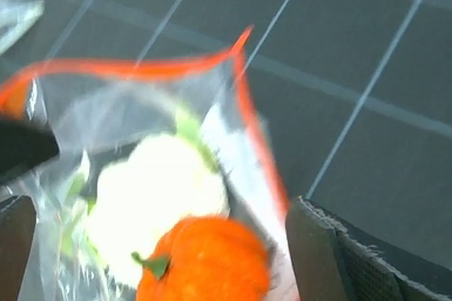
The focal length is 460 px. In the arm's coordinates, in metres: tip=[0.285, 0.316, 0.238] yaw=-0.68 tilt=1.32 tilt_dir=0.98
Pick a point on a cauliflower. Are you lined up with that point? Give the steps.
Cauliflower: at (166, 184)
Going straight down, the gripper lands at: (223, 266)
Error right in the image ~ -0.058 m
Error up in the image ~ 0.079 m
Image right, in the arm's axes = (cos(yaw), sin(yaw)) = (cos(-0.68), sin(-0.68)) = (0.778, -0.629)
Image up, in the arm's axes = (-sin(yaw), cos(yaw)) = (0.629, 0.778)
Move = error right * image right + error up * image up = -0.058 * (0.778, -0.629) + 0.079 * (0.629, 0.778) = (0.005, 0.098) m
Target = tip + move = (0.285, 0.316) + (0.005, 0.098) = (0.290, 0.414) m
Distance to move = sqrt(0.005**2 + 0.098**2) = 0.098 m
Lined up (within 0.02 m)? 0.098 >= 0.02, so no
